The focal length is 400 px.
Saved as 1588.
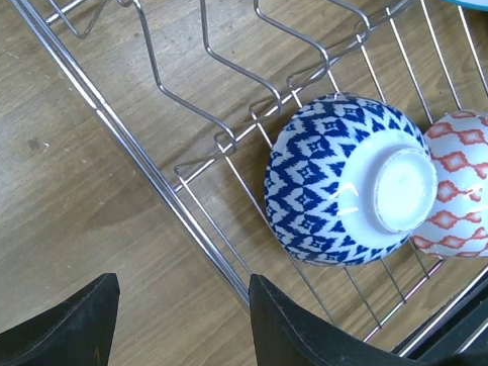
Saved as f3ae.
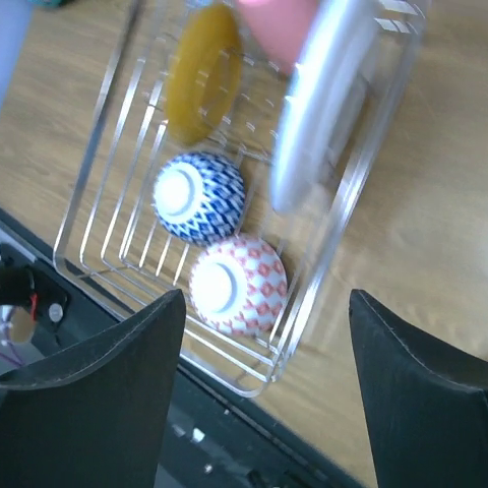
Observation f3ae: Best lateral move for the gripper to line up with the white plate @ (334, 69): right.
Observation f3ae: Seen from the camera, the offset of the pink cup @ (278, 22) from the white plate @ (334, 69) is 3.9 cm to the left, 8.5 cm up and 9.6 cm forward.
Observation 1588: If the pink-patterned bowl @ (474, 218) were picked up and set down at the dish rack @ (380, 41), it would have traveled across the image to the left.
